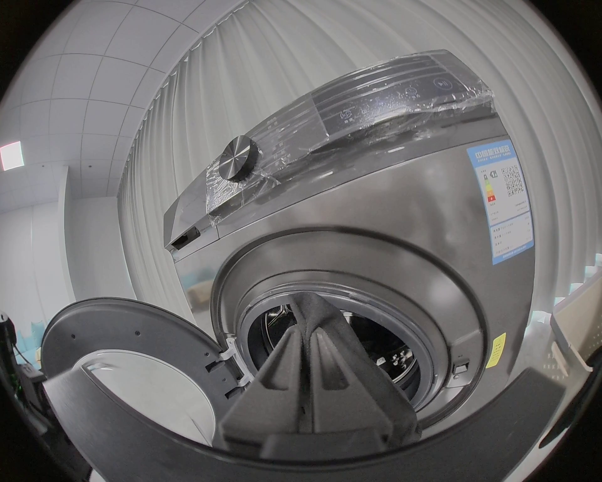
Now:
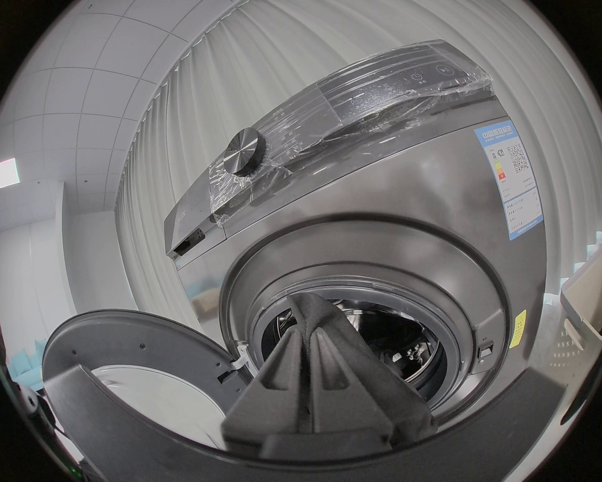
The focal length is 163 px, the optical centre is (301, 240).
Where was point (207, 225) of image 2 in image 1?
[202, 224]
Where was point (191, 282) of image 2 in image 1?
[188, 274]
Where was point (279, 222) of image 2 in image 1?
[267, 228]
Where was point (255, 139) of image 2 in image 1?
[247, 147]
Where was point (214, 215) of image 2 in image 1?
[209, 215]
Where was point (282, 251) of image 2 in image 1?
[269, 255]
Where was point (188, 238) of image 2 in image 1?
[185, 234]
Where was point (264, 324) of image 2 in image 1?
[250, 320]
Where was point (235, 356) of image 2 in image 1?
[224, 347]
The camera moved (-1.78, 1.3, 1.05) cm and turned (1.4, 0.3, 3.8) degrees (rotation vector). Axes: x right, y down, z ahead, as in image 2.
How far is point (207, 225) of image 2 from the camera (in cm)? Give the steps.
Same point in image 1: (202, 224)
Lens distortion: too large to triangulate
Estimated depth ≈ 22.1 cm
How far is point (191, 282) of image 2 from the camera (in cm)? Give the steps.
Same point in image 1: (188, 274)
Lens distortion: too large to triangulate
Estimated depth ≈ 28.3 cm
